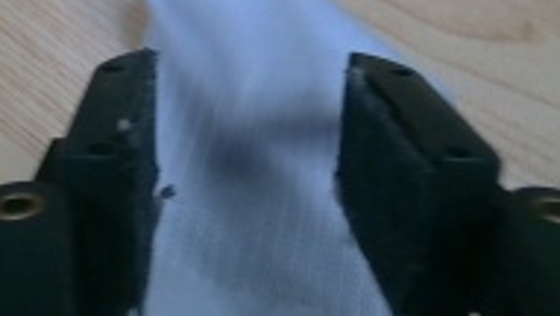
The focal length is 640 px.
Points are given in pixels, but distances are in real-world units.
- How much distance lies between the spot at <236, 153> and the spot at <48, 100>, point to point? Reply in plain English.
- I'd say 2 inches.
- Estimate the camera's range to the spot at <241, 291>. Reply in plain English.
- 4 inches from the camera.
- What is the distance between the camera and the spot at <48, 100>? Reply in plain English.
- It's about 5 inches away.
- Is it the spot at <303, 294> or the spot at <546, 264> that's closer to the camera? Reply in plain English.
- the spot at <546, 264>
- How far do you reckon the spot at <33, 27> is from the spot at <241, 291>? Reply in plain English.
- Somewhere around 3 inches.
